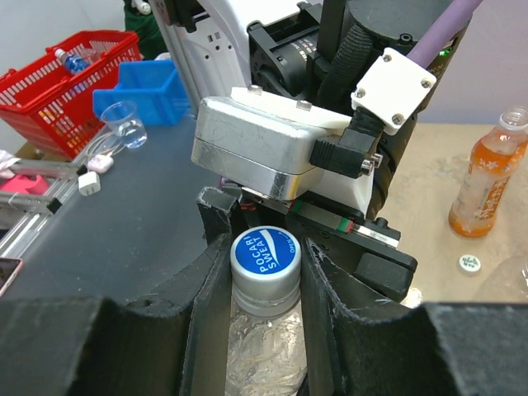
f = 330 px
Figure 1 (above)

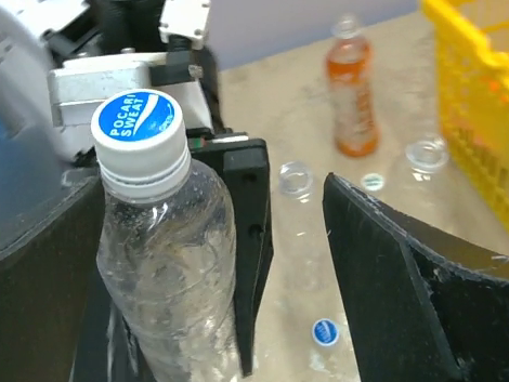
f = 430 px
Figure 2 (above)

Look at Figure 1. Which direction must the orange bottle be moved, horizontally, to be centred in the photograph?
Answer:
left
